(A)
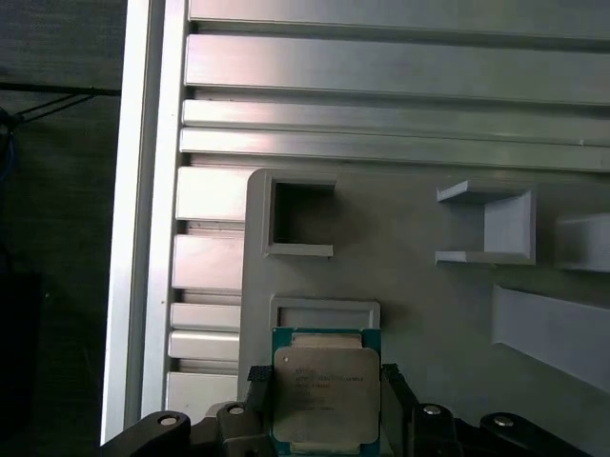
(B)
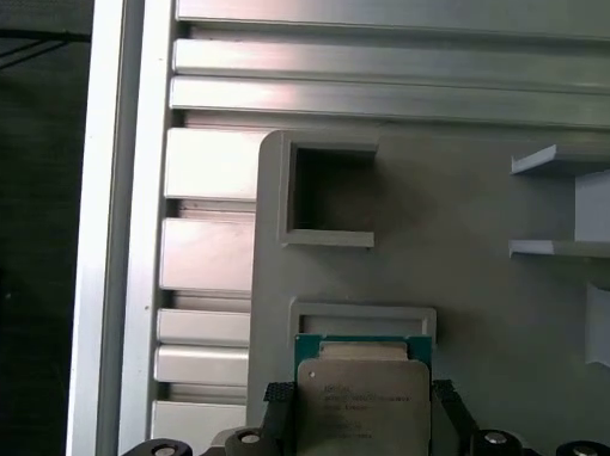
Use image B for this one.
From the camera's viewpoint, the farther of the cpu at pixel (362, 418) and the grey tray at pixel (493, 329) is the grey tray.
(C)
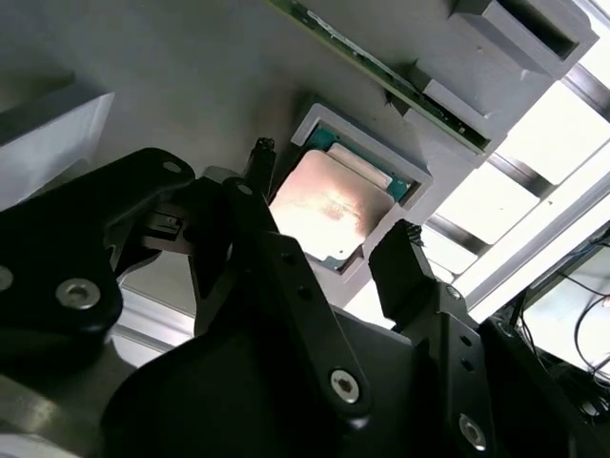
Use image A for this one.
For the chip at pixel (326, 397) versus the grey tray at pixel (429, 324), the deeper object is the grey tray.
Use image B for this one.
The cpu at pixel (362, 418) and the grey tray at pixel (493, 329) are 3.0 in apart.
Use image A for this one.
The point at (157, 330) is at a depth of 8.6 in.
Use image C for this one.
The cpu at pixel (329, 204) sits 6.1 in from the camera.
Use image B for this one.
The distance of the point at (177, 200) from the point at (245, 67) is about 2.6 in.
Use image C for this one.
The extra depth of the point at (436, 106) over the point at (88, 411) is 2.9 in.
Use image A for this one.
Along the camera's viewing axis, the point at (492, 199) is 7.7 in out.
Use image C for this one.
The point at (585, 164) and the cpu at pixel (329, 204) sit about 4.6 in from each other.
